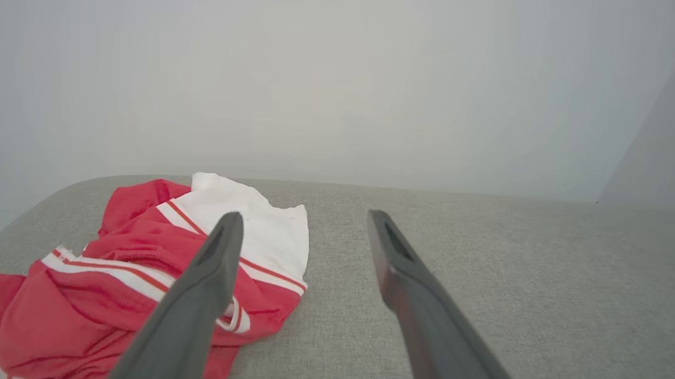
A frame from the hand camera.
If you measured straight from the garment located at (115, 292) to the surface at (640, 129) with a ruler, what would you get?
A. 0.839 metres
B. 0.434 metres
C. 1.621 metres
D. 3.132 metres

A

Which one's further back, the garment located at (115, 292) or the surface at (640, 129)?
A. the surface at (640, 129)
B. the garment located at (115, 292)

A

the surface at (236, 314) or the surface at (588, 65) nearer to camera
A. the surface at (236, 314)
B. the surface at (588, 65)

A

